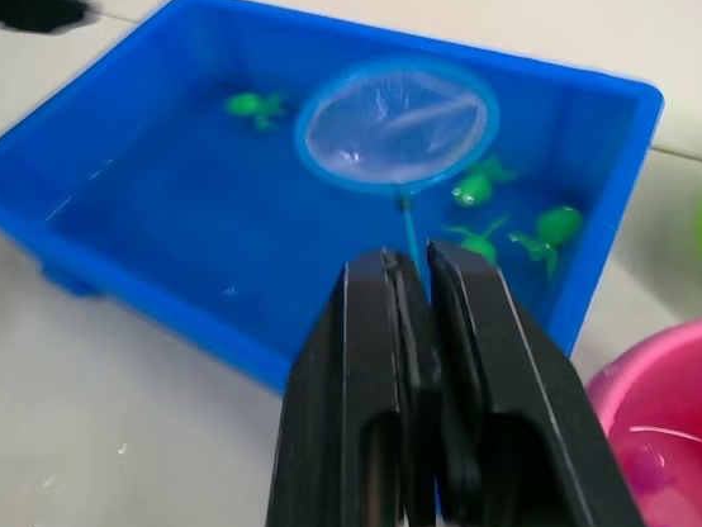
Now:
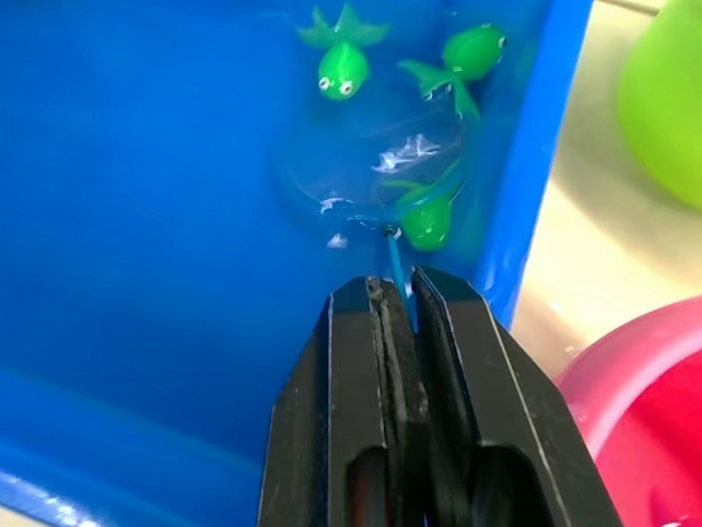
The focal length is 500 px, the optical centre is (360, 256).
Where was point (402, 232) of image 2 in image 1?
hidden
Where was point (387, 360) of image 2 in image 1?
on the gripper
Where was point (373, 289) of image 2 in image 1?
on the gripper
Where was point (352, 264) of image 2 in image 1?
hidden
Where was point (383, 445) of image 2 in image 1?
on the gripper
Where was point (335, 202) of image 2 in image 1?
hidden
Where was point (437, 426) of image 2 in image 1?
on the gripper
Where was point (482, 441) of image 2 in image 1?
on the gripper
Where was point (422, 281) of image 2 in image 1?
on the gripper
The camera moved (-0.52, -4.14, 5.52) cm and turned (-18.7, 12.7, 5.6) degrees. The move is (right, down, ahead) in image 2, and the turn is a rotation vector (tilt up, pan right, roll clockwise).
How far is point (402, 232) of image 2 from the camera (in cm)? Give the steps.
Match in image 1: hidden, so can't triangulate
Depth by eye ≈ 16.7 cm
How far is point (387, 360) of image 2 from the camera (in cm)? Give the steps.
Match in image 1: it moves with the camera, so can't triangulate
Depth by eye ≈ 6.8 cm
